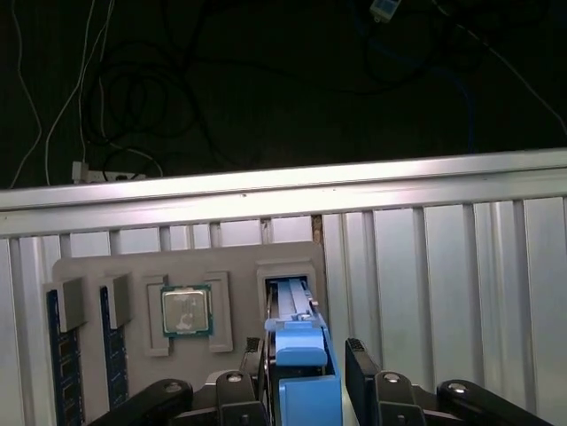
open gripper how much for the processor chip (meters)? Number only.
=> 0.036
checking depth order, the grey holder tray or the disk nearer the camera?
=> disk
